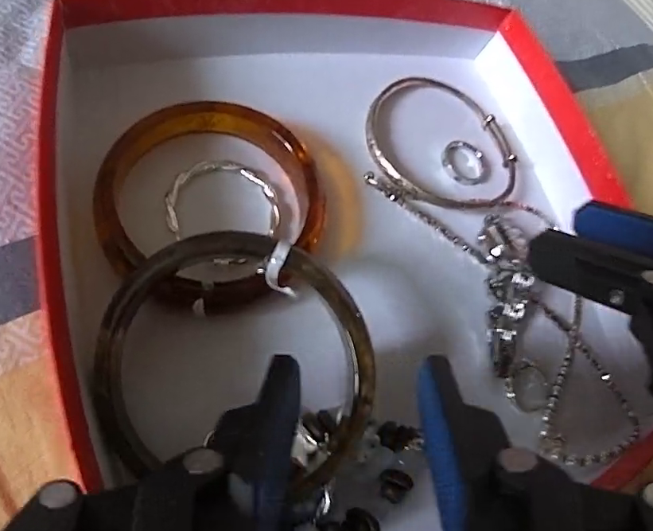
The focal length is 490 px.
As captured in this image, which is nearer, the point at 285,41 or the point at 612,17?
the point at 285,41

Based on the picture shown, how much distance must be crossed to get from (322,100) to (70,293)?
0.122 m

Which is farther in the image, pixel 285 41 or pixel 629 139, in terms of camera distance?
pixel 629 139

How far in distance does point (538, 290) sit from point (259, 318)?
113 millimetres

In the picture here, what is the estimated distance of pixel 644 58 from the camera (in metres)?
0.303

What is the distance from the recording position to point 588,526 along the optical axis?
65 millimetres

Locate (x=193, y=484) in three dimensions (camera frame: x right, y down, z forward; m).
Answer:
(-0.023, 0.037, 0.075)

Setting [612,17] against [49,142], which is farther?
[612,17]

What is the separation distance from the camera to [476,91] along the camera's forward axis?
0.727 feet

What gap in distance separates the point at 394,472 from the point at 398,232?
3.33 inches

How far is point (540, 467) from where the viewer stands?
7.5cm

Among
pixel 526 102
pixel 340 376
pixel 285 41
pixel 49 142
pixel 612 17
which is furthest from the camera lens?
pixel 612 17

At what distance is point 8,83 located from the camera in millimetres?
148

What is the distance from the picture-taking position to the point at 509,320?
0.571 ft

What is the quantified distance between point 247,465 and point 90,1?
0.495 feet

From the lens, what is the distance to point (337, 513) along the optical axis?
0.419 feet

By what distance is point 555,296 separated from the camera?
188 millimetres

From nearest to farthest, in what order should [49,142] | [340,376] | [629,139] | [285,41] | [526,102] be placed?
[49,142]
[340,376]
[285,41]
[526,102]
[629,139]

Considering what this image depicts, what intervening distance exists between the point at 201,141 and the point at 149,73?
0.037 metres

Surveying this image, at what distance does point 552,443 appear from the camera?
0.159m

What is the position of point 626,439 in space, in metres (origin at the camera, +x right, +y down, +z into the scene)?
(0.117, 0.071, 0.159)

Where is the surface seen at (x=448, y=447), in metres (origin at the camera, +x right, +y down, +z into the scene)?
(0.023, 0.035, 0.088)

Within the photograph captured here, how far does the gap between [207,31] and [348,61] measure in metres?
0.065
